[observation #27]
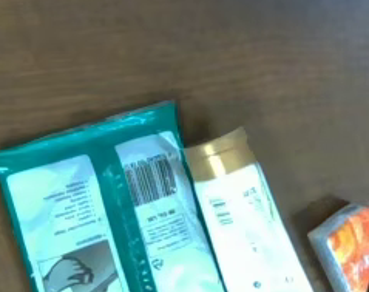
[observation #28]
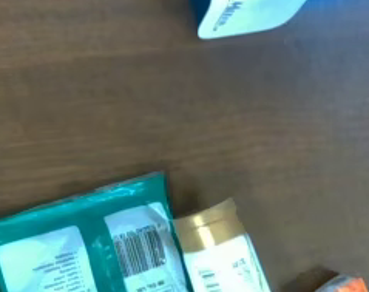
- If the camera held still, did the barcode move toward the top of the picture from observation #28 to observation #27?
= yes
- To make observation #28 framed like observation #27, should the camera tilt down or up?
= down
